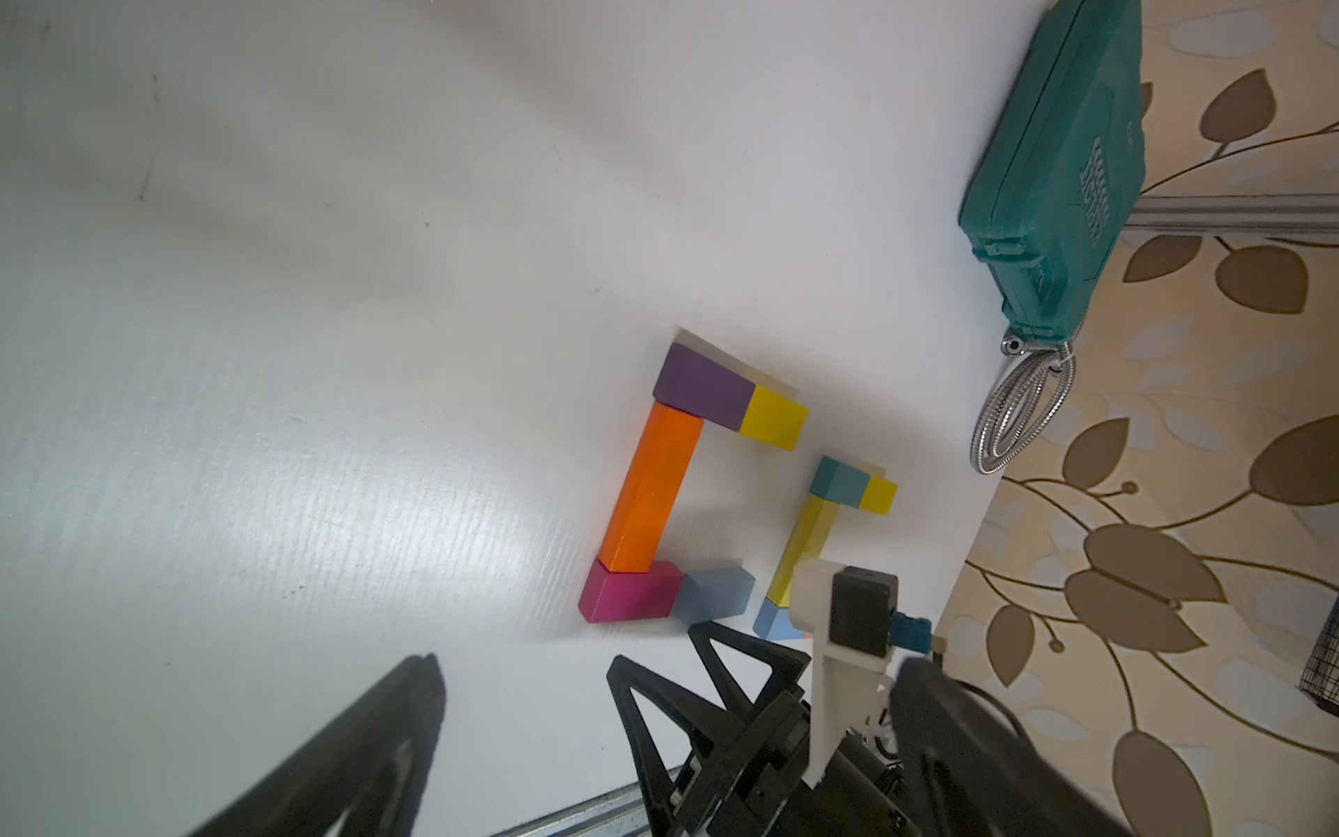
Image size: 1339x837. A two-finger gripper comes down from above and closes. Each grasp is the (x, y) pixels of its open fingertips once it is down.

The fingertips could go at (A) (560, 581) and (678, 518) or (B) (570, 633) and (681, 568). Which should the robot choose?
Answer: A

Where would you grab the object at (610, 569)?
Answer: [[608, 440], [705, 455]]

